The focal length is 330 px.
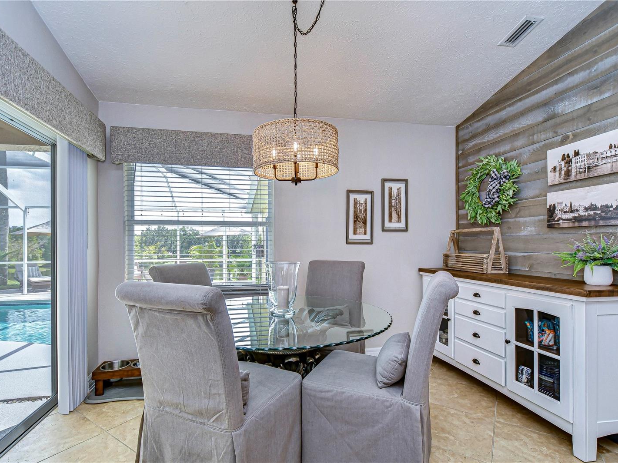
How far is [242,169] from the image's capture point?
10.3 feet

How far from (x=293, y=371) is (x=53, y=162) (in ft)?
7.27

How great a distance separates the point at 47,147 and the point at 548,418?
3.72m

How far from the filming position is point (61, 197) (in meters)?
2.23

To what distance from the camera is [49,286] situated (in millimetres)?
2251

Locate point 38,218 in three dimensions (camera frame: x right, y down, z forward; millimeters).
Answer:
(-1787, -87, 2122)

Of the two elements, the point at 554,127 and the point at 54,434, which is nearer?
the point at 54,434

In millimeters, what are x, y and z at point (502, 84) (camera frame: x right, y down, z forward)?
(1725, -1318, 3040)

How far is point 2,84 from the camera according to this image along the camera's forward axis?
147cm

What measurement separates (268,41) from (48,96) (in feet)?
4.72

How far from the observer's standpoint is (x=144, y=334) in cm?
132

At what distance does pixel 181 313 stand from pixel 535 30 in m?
3.01

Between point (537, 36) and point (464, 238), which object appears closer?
point (537, 36)

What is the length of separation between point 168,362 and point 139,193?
2081 mm

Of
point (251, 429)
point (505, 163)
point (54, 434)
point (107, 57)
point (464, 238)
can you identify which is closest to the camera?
point (251, 429)

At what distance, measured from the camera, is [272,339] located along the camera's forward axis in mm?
1625

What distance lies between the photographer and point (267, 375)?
1657mm

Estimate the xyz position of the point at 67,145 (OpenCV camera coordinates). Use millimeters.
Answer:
(-1686, -598, 2251)

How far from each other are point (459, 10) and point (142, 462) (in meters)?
3.13

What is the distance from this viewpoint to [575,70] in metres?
2.45

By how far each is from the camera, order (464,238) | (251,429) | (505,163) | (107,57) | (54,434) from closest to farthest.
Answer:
(251,429) < (54,434) < (107,57) < (505,163) < (464,238)

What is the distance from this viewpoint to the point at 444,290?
4.76 ft

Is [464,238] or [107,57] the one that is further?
[464,238]
